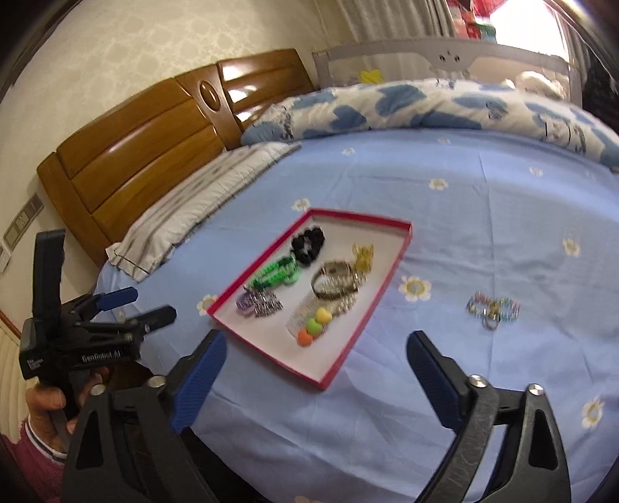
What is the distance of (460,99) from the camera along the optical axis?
587mm

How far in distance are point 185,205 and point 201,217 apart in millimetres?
66

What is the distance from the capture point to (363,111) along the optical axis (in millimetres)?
768

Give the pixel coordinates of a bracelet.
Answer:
(493, 305)

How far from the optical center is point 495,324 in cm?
22.3

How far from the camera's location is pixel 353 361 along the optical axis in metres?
0.249

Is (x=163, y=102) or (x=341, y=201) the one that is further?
(x=163, y=102)

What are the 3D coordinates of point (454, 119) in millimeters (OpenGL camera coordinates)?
(496, 520, -620)

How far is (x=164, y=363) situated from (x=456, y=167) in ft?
2.454

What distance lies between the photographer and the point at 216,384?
26.1cm

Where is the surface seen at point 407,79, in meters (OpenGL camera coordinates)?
(0.607, 1.217, -1.115)

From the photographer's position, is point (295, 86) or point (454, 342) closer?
point (454, 342)

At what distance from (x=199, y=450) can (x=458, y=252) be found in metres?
0.452

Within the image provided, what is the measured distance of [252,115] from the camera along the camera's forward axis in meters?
1.099

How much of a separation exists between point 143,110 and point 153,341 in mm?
969

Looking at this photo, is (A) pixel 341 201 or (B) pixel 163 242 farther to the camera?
(B) pixel 163 242

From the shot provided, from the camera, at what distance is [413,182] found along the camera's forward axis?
485mm

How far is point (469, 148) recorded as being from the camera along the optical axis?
0.552 m
